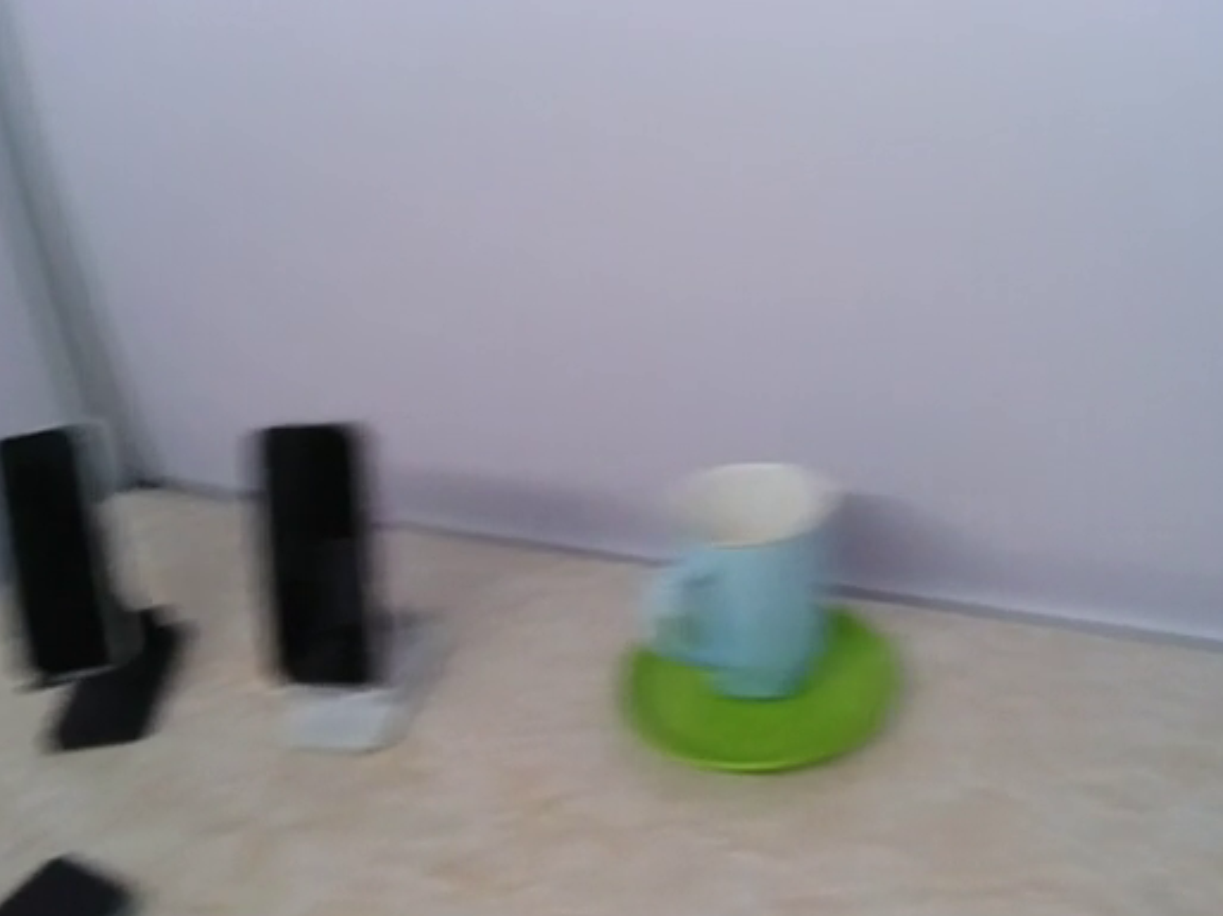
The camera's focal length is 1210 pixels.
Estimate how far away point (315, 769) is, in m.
0.659
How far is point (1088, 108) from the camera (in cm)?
55.6
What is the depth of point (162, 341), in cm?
92.6
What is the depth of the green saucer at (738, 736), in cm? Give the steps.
Real span ~ 14.6 cm
Edges: (631, 724), (897, 673)
Apparent span = sqrt((897 - 631)**2 + (724 - 673)**2) = 271 px
Distance from the camera = focal length * real span / apparent span = 1210 * 14.6 / 271 = 65.2 cm
